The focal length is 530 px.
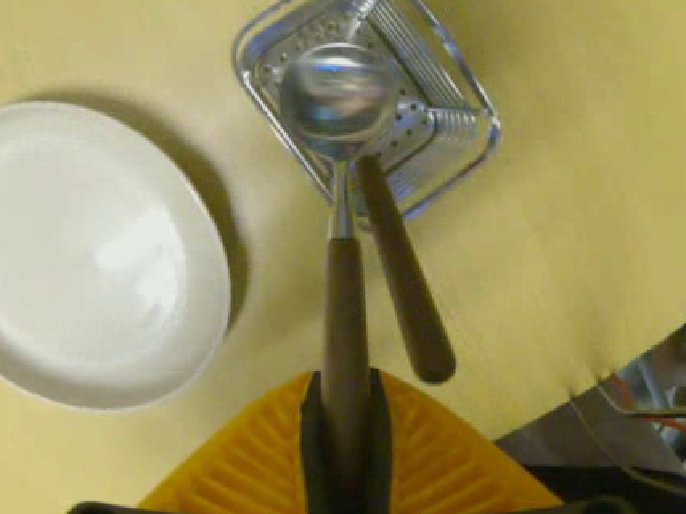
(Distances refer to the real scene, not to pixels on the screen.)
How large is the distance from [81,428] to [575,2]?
47.9 centimetres

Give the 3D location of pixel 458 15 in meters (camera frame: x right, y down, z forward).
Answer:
(0.069, -0.160, 0.272)

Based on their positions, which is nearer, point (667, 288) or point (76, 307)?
point (76, 307)

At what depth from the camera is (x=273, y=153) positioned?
0.289m

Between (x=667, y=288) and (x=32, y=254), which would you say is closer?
(x=32, y=254)

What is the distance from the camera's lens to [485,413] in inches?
13.99

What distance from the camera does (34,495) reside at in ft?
1.173

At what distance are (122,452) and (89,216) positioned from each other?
205 mm

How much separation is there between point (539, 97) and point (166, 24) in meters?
0.228

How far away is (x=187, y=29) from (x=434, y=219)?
0.192 metres

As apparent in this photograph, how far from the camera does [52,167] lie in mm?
270

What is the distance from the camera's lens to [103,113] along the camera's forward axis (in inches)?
9.83

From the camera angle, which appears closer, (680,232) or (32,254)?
(32,254)

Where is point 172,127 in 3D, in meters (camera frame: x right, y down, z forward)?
(-0.097, -0.081, 0.279)

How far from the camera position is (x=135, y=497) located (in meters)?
0.361

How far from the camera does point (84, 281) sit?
297mm

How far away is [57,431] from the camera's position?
0.335 m

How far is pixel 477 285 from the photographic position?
0.322 meters

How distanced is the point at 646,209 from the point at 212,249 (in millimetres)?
284

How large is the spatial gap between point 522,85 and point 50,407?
407mm

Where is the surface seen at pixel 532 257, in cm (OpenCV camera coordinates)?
(12.0, 0.4, 32.1)
